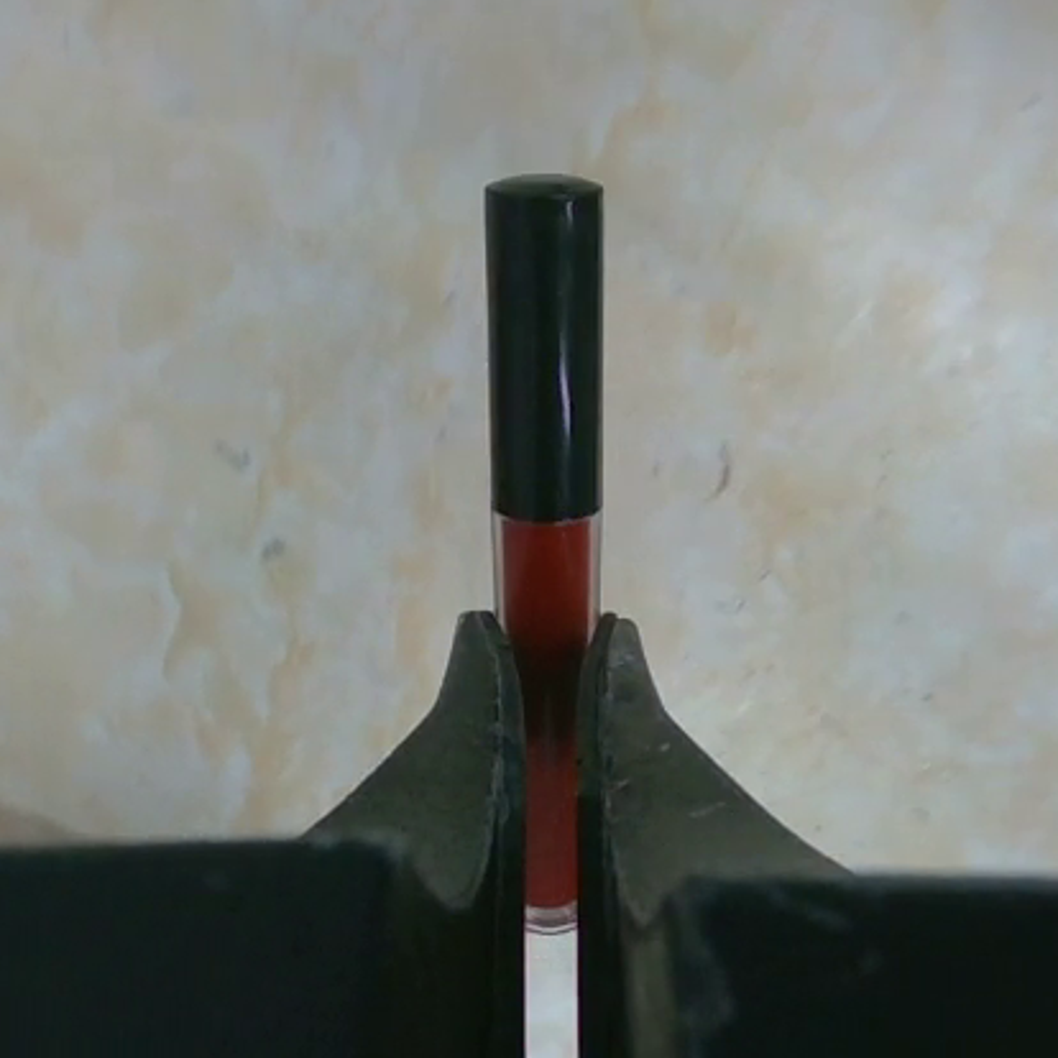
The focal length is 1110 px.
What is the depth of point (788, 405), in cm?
29.1
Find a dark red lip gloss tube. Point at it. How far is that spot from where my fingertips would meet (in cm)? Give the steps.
Where the fingertips would meet: pixel (559, 650), depth ≈ 14.9 cm
Dark red lip gloss tube: pixel (545, 205), depth ≈ 11.7 cm
Forward = object depth − fingertip depth = 11.7 − 14.9 = -3.2 cm
Right of the fingertips ≈ -0.2 cm
Down from the fingertips ≈ -5.1 cm
Distance = √(forward² + right² + down²) = √((-3.2)² + (-0.2)² + (-5.1)²) = 6.0 cm
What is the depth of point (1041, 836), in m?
0.29
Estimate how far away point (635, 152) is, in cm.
28.9
